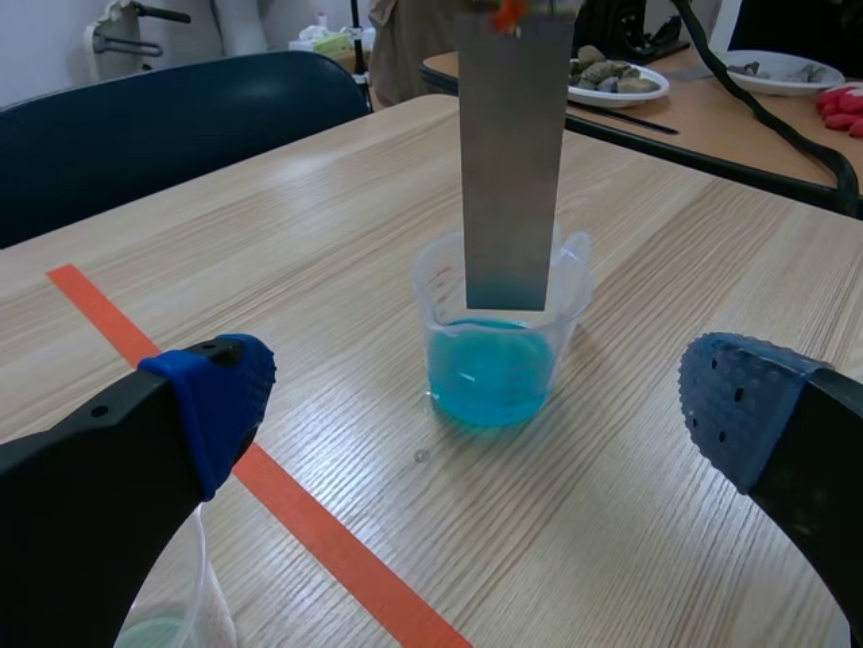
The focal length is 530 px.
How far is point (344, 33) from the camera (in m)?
2.047
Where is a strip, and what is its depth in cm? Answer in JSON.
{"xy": [382, 593], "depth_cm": 24.0}
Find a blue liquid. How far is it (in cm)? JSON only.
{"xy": [490, 377], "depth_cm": 27.8}
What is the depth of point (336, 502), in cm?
27.3
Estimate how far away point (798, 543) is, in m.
0.082
